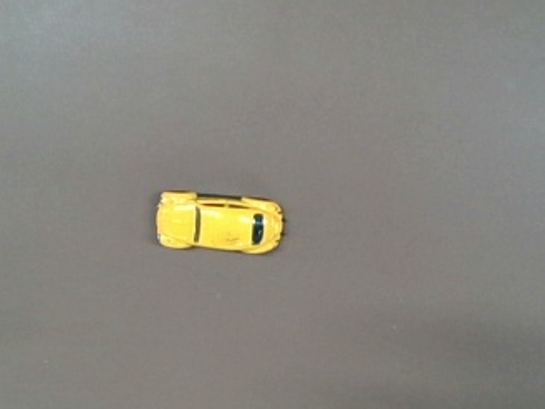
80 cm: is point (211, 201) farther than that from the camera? no
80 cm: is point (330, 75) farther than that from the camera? no
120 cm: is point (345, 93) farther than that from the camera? no
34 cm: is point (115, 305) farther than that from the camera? yes
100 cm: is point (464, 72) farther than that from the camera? no
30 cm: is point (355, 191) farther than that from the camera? yes
